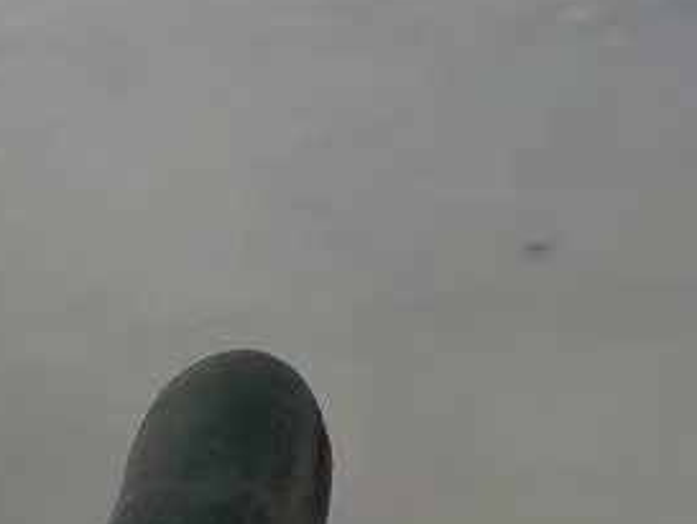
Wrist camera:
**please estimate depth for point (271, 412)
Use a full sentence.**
Measured from the camera, point (271, 412) is 0.089 meters away.

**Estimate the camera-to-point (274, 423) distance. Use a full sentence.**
The camera sees point (274, 423) at a depth of 0.087 meters.

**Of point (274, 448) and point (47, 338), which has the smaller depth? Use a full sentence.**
Between point (274, 448) and point (47, 338), the lens is nearest to point (274, 448).

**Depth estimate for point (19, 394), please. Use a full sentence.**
In camera coordinates, point (19, 394) has a depth of 0.845 meters.

